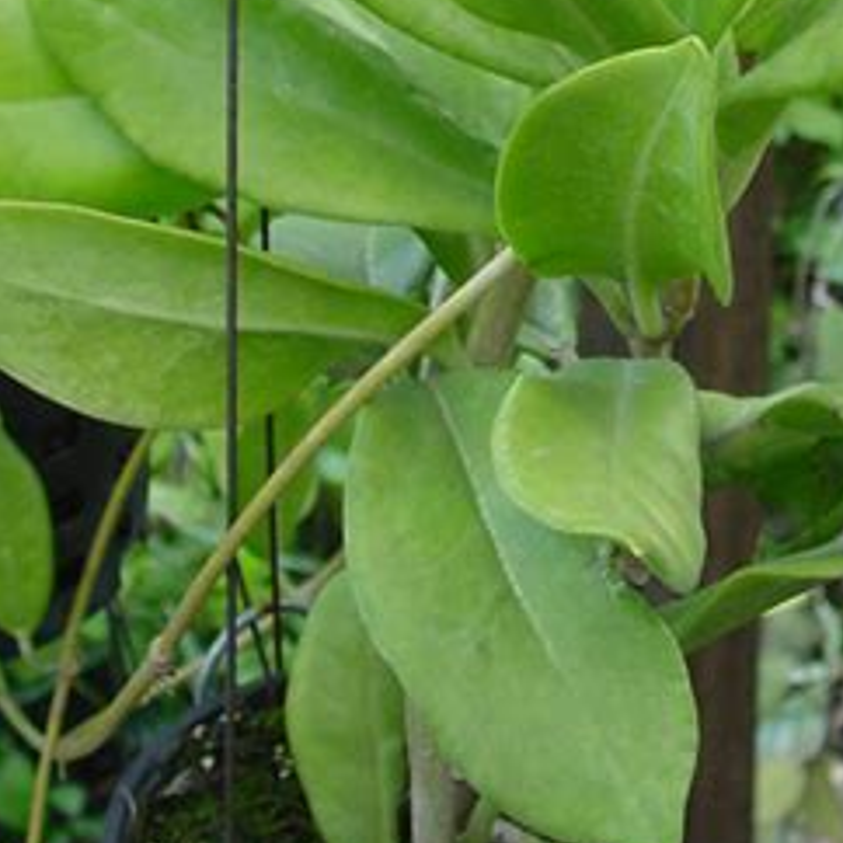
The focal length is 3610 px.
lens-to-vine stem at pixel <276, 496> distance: 962 mm
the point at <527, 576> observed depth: 913 mm
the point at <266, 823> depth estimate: 1081 mm
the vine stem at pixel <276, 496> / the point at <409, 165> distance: 95 mm
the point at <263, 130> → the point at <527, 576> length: 137 mm
